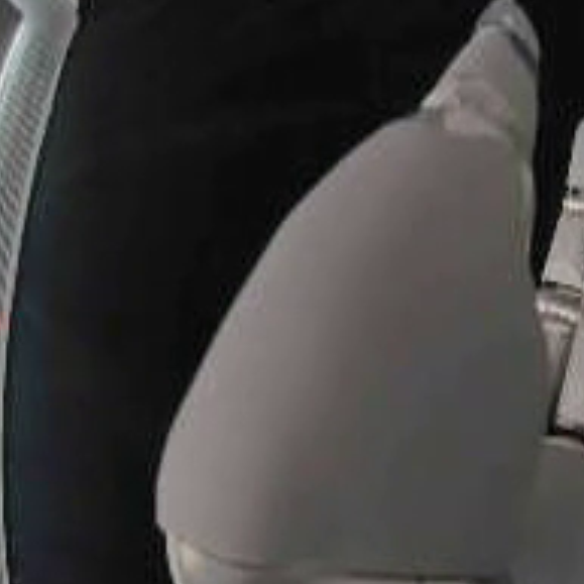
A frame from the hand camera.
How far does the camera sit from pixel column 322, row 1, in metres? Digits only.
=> 0.951
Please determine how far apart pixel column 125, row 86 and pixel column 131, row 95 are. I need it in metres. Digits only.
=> 0.071
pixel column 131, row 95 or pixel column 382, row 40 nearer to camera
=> pixel column 382, row 40
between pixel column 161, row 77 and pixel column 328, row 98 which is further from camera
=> pixel column 161, row 77
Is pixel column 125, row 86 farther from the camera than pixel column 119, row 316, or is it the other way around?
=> pixel column 125, row 86
